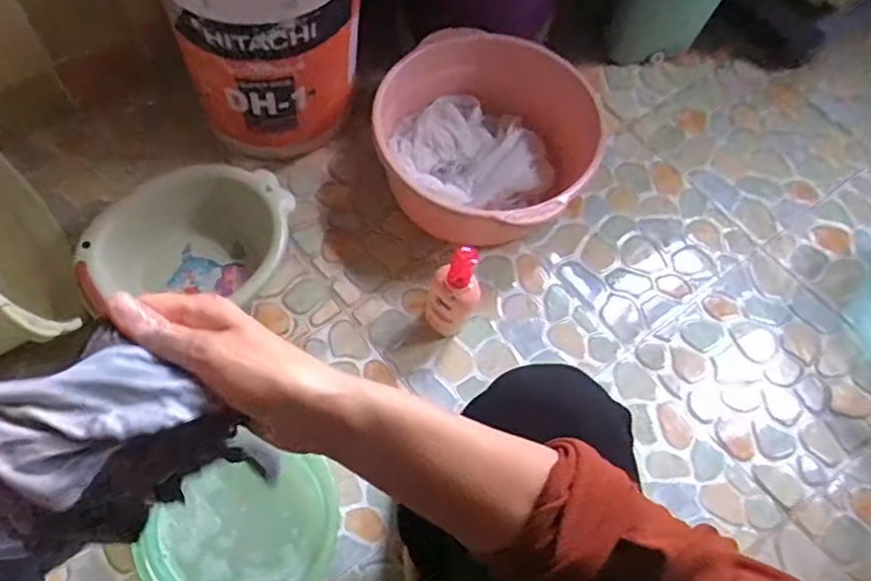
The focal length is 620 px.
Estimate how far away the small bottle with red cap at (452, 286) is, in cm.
82.2
